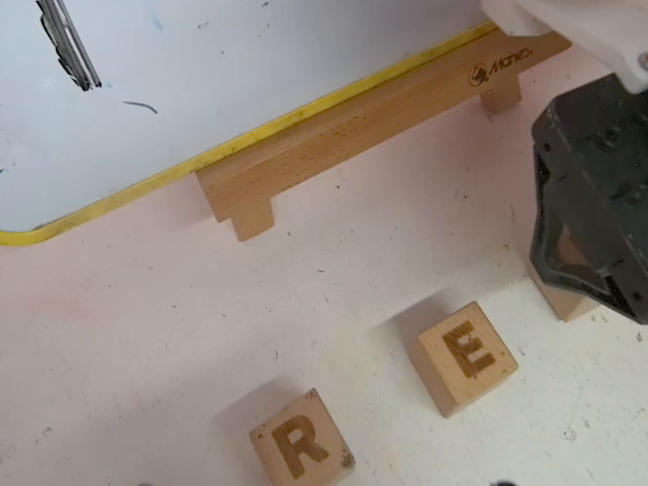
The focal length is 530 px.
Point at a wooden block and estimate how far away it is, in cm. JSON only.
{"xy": [300, 446], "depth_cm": 19.2}
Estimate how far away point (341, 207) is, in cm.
27.2
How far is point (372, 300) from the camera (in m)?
0.25
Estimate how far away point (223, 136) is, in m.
0.23
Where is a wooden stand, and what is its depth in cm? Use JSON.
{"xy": [479, 71], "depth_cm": 24.1}
